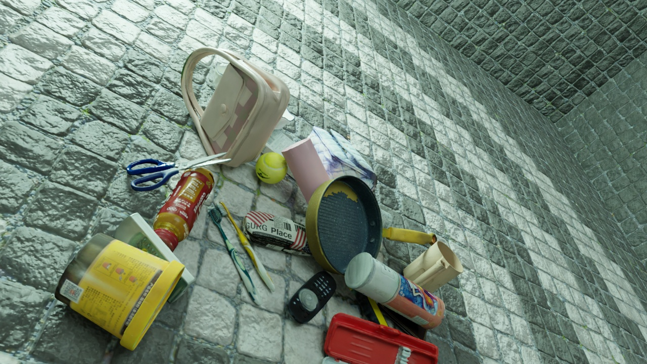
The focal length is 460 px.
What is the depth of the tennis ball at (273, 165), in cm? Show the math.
Opposite edges: (271, 151), (271, 184)
Physical size parallel to the image plane ≈ 6.7 cm
Apparent size = 184 - 151 = 33 px
Depth = focal length * physical size / apparent size = 460 * 6.7 / 33 = 93.4 cm
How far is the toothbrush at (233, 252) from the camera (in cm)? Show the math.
Opposite edges: (212, 207), (260, 303)
Physical size parallel to the image plane ≈ 18.3 cm
Apparent size = sqrt((260 - 212)^2 + (303 - 207)^2) = 107 px
Depth = focal length * physical size / apparent size = 460 * 18.3 / 107 = 78.7 cm
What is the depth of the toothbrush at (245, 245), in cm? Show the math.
Opposite edges: (219, 202), (273, 290)
Physical size parallel to the image plane ≈ 18.2 cm
Apparent size = sqrt((273 - 219)^2 + (290 - 202)^2) = 103 px
Depth = focal length * physical size / apparent size = 460 * 18.2 / 103 = 81.3 cm
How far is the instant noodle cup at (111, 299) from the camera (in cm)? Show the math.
Opposite edges: (76, 253), (161, 309)
Physical size parallel to the image plane ≈ 12.8 cm
Apparent size = sqrt((161 - 76)^2 + (309 - 253)^2) = 102 px
Depth = focal length * physical size / apparent size = 460 * 12.8 / 102 = 57.7 cm
